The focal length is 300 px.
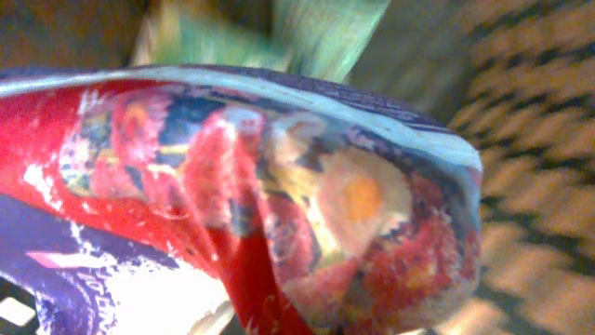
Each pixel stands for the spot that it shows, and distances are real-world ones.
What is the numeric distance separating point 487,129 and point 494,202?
64 mm

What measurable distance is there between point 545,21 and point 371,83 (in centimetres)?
11.3

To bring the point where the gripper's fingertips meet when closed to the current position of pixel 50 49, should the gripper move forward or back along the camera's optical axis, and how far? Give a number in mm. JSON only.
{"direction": "forward", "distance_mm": 61}

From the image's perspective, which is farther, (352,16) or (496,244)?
(352,16)

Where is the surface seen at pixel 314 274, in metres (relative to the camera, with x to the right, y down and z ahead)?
(0.003, 0.022, 0.063)

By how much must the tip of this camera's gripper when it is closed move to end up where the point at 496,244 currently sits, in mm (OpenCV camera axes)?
(105, 6, 61)

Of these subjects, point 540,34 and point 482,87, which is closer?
point 540,34

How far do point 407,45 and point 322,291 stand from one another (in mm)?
231

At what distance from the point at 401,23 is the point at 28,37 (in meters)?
0.234

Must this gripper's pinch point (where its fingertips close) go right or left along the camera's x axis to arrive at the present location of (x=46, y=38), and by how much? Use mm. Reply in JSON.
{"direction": "left", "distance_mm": 125}

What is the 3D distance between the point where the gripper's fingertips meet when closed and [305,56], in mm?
156

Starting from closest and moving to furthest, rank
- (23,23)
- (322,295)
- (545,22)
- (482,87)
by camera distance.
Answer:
(322,295) → (23,23) → (545,22) → (482,87)

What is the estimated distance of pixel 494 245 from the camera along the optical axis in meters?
0.157

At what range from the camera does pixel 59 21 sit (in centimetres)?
15.0

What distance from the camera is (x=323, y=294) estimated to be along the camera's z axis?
6.3cm

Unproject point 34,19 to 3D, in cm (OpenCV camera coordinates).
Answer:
(-12.2, -6.9, 13.8)

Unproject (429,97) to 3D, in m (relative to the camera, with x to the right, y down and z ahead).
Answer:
(0.109, -0.059, 0.251)

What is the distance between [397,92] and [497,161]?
9.5cm

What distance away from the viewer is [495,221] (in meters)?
0.165

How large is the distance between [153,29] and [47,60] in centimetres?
6.2

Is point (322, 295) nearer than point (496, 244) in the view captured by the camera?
Yes

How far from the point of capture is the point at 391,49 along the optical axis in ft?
0.788

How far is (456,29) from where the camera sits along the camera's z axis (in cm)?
23.4

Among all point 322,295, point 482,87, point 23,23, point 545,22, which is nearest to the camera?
point 322,295

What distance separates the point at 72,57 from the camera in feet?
0.567

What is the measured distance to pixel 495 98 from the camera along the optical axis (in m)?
0.216

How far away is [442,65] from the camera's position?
24.4cm
